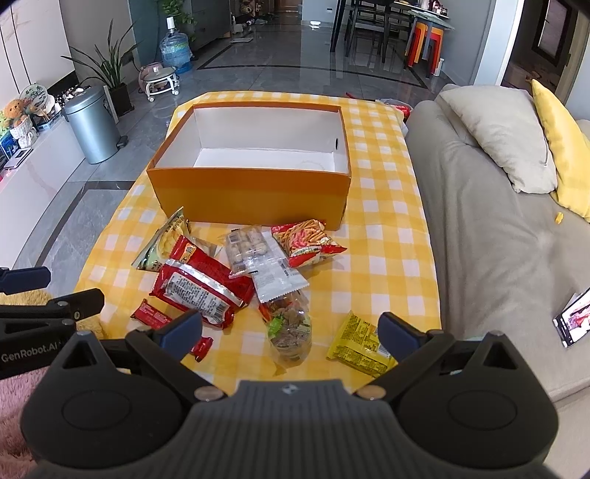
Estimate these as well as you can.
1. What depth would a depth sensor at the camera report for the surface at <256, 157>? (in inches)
21.3 inches
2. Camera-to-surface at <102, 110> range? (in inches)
40.9 inches
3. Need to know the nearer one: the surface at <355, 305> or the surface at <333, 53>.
the surface at <355, 305>
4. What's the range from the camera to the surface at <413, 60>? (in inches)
79.9 inches
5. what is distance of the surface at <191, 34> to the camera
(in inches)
75.6 inches
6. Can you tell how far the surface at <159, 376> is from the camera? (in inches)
2.4 inches
